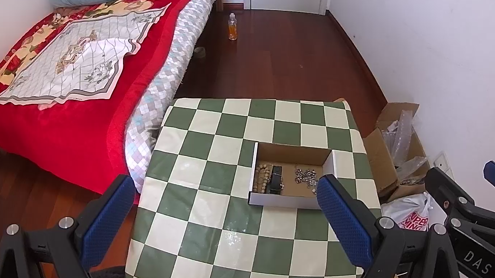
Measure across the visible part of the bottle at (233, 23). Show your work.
Actual span ≈ 23.5 cm
Edges: (233, 12), (233, 41)
Apparent span = 41 − 12 = 29 px
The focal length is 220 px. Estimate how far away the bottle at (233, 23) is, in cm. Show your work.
Depth = focal length × actual span / apparent span = 220 × 23.5 / 29 = 178.3 cm
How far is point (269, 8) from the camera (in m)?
2.229
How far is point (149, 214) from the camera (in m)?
0.429
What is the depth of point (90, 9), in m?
1.401
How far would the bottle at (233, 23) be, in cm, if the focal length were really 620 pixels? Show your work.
Depth = focal length × actual span / apparent span = 620 × 23.5 / 29 = 502.4 cm
